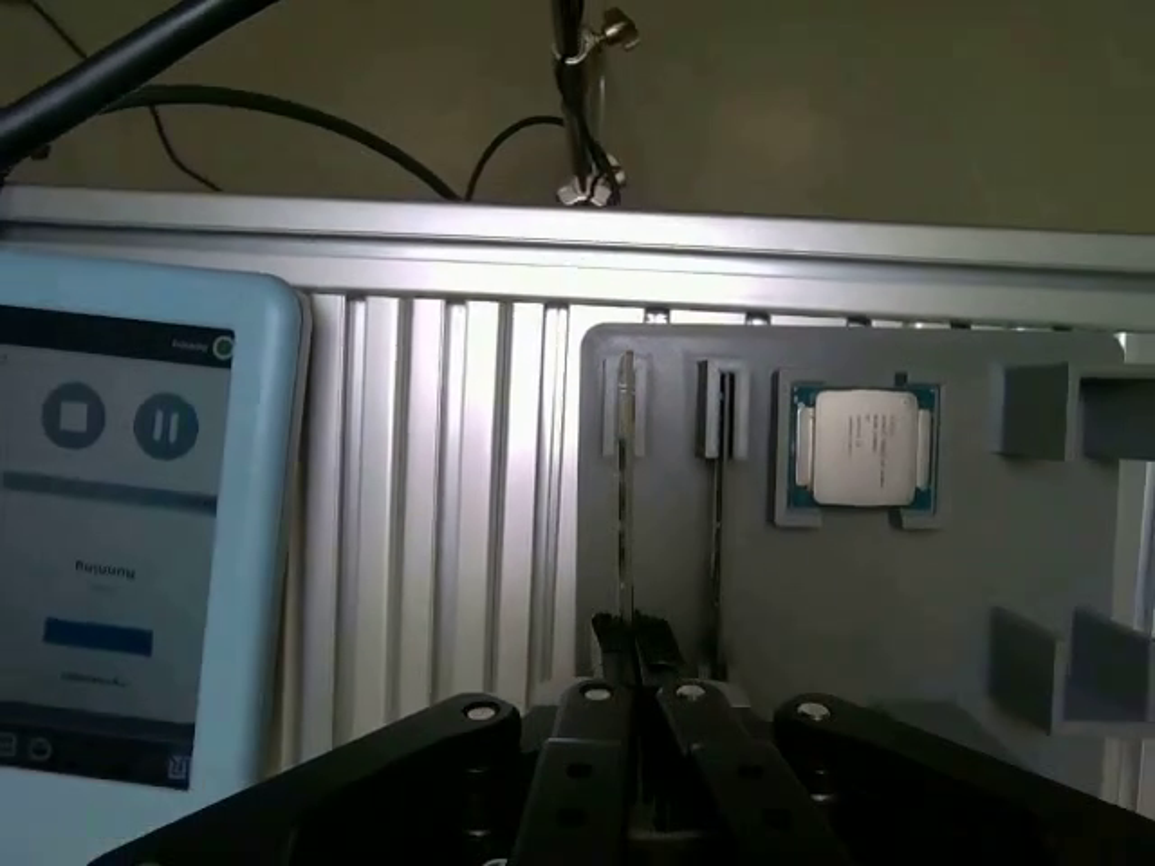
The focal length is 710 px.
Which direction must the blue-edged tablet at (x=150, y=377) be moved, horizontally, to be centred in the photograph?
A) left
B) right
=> B
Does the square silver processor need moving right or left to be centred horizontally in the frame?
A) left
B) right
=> A
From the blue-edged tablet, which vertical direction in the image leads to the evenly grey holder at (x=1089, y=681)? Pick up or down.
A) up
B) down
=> B
